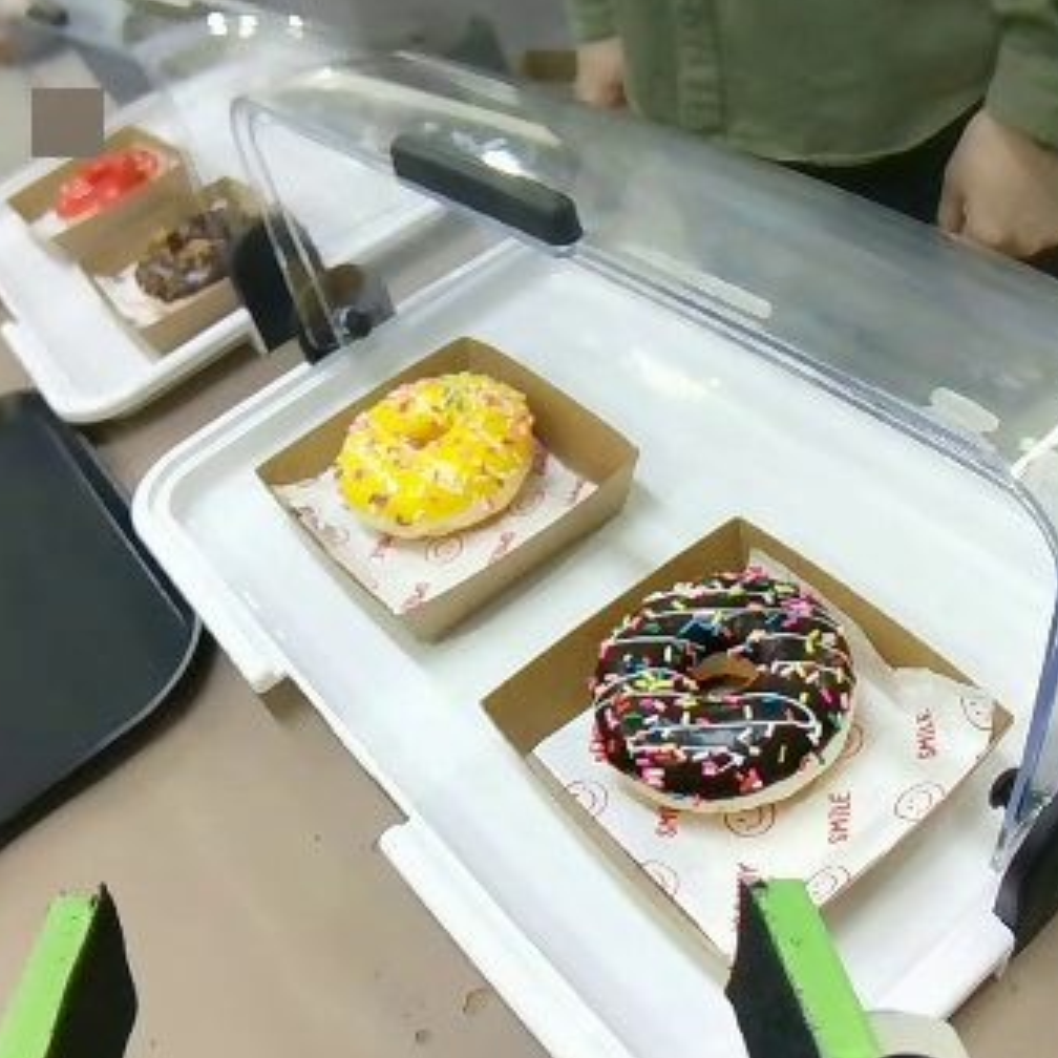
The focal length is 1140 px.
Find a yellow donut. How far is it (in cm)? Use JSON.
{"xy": [442, 451], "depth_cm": 50.5}
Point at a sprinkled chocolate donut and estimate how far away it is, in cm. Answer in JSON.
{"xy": [741, 631], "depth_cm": 39.4}
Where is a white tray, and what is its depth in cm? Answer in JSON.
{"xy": [587, 961], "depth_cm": 36.4}
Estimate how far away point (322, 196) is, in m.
0.56
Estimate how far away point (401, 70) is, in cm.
43.5
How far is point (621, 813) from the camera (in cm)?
39.5
